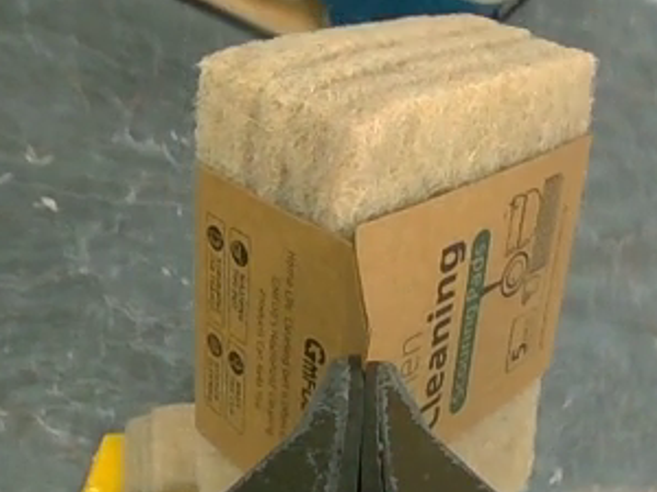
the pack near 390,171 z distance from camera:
14.6 centimeters.
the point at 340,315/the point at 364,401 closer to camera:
The point at 364,401.
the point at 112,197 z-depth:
43.4 centimeters.
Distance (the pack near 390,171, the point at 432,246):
1.9 centimeters.
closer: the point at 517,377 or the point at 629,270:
The point at 517,377.
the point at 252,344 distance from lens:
16.9 centimeters.
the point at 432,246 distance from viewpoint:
15.8 centimeters.
